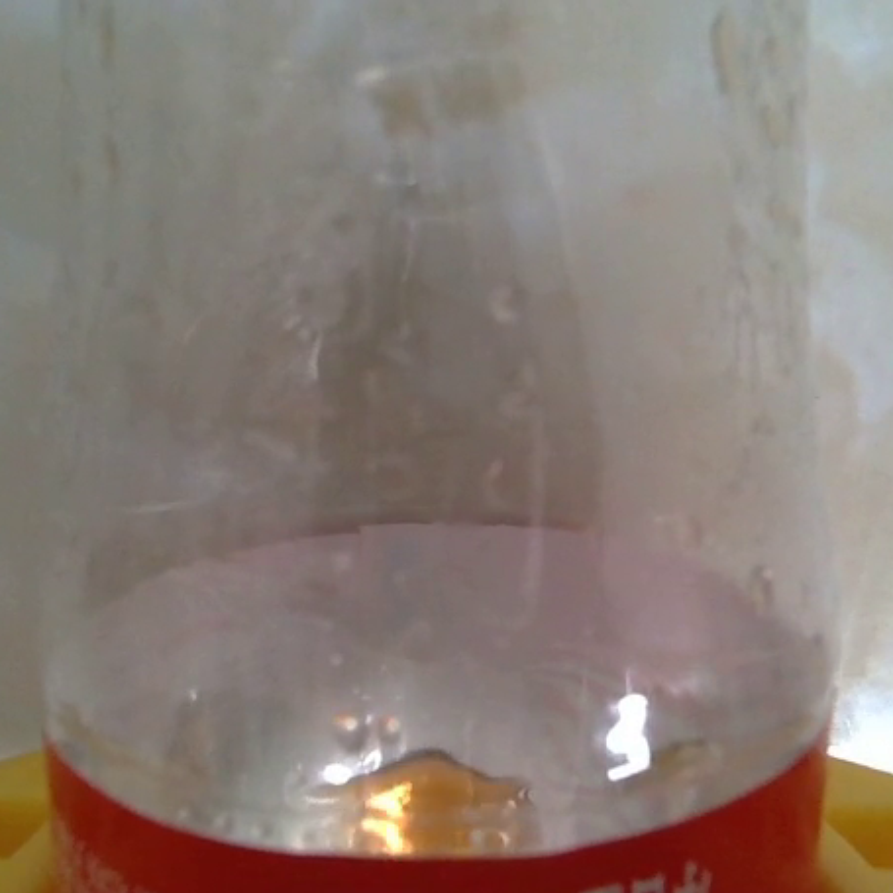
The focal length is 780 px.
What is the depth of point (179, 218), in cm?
8.9
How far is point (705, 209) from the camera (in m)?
0.094
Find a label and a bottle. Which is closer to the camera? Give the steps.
Label: pixel (727, 874), depth ≈ 5.2 cm
Bottle: pixel (438, 599), depth ≈ 8.9 cm
Depths: 5.2 < 8.9
Closer to the camera: label
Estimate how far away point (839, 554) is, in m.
0.104
